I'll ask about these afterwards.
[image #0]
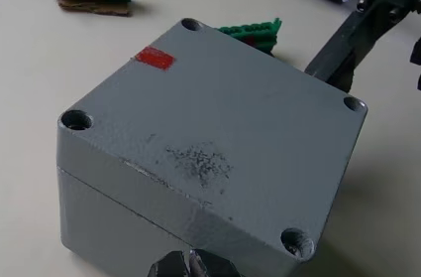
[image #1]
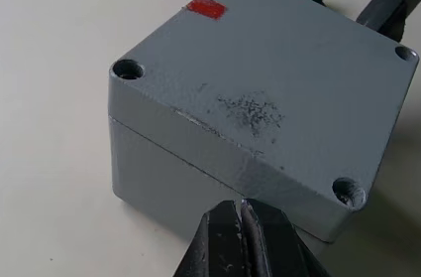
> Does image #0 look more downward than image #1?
no
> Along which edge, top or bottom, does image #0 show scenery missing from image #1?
top
